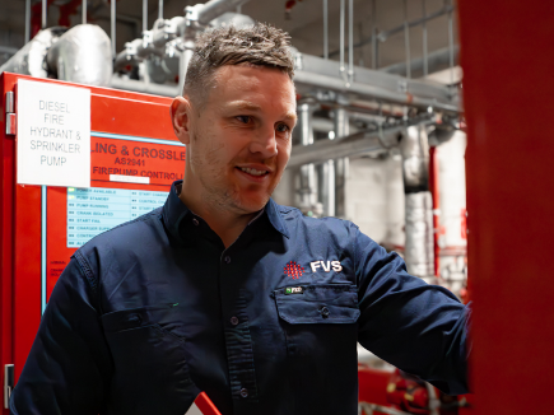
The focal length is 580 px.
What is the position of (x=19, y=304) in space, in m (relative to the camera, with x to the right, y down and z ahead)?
(-0.65, 0.25, 1.48)

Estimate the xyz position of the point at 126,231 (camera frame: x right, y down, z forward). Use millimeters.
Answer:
(-287, 46, 1113)

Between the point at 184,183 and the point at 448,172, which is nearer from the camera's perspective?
the point at 184,183

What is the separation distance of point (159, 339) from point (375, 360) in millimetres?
3619

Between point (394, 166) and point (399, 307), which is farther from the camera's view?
point (394, 166)

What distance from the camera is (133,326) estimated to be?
982 mm

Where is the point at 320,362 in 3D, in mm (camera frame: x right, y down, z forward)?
(78, 277, 1020)

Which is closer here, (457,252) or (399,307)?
(399,307)

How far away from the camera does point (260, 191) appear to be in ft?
3.46

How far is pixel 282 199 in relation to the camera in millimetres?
6177

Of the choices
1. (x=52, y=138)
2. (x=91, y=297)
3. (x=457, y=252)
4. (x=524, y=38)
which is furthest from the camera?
(x=457, y=252)

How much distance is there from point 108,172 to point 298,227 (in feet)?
2.28

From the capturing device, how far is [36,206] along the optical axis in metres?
1.51

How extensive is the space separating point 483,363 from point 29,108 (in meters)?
1.44

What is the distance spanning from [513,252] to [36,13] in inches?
179

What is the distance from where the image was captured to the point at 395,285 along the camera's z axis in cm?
109

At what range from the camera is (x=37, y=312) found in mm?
1504

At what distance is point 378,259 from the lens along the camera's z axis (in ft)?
3.77

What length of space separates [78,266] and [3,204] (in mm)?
592

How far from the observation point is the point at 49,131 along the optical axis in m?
1.53

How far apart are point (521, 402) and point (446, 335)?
2.32 feet

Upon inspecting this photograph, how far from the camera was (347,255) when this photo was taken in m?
1.14

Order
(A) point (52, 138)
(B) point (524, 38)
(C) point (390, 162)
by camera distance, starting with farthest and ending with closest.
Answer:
1. (C) point (390, 162)
2. (A) point (52, 138)
3. (B) point (524, 38)
